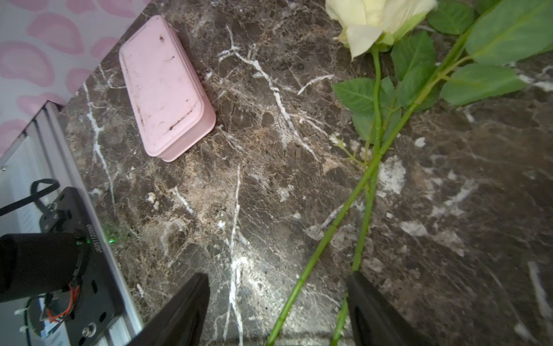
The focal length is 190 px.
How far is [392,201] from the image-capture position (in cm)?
16.5

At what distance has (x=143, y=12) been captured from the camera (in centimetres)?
35.2

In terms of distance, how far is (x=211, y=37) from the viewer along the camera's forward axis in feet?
0.918

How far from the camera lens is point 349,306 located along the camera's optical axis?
94mm

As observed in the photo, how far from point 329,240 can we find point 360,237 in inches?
1.04

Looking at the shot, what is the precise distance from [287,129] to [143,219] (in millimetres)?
207

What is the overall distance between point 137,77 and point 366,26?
279 mm

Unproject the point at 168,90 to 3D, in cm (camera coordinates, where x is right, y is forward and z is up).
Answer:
(-12.9, 23.5, 9.4)

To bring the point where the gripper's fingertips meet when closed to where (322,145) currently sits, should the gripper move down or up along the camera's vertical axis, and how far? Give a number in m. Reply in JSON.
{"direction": "up", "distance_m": 0.077}

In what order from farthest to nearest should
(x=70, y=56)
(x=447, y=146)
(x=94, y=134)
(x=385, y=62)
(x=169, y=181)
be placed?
(x=70, y=56), (x=94, y=134), (x=169, y=181), (x=385, y=62), (x=447, y=146)

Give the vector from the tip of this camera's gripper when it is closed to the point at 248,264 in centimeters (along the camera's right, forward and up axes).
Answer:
(-2.6, 9.4, -3.3)

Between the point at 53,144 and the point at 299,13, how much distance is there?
456 mm

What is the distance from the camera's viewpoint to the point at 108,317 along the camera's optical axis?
0.212 meters

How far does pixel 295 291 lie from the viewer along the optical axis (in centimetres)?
16.5

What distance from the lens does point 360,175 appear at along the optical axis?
17.7cm

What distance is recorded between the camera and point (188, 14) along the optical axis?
1.015 feet

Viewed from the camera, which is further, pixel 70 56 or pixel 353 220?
pixel 70 56

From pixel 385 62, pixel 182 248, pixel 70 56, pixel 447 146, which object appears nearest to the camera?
pixel 447 146

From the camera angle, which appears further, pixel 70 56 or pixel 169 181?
pixel 70 56

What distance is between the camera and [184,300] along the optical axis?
0.074 metres

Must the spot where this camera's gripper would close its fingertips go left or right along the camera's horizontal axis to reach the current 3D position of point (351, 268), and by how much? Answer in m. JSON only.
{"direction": "right", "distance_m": 0.064}

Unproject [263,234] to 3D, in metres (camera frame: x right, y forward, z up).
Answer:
(-0.010, 0.192, -0.056)

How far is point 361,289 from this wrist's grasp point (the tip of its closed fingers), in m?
0.039

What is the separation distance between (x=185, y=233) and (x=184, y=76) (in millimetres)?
173

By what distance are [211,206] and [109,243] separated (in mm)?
155

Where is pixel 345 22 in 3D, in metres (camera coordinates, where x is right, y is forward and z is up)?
(0.066, 0.177, 0.129)

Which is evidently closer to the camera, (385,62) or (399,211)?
(399,211)
